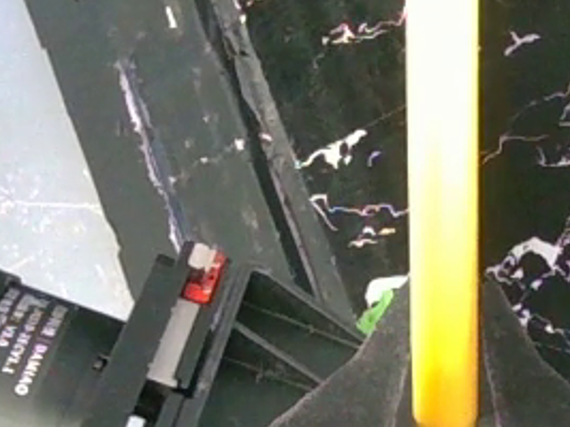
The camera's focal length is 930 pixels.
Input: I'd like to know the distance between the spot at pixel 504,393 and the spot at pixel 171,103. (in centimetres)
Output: 41.2 centimetres
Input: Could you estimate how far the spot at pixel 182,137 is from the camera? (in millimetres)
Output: 490 millimetres
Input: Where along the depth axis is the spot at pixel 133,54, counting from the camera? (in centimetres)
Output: 50.5 centimetres
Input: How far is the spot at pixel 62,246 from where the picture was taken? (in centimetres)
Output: 57.7 centimetres
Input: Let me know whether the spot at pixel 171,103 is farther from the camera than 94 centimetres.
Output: no
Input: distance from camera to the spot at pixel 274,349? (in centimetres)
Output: 28.3 centimetres
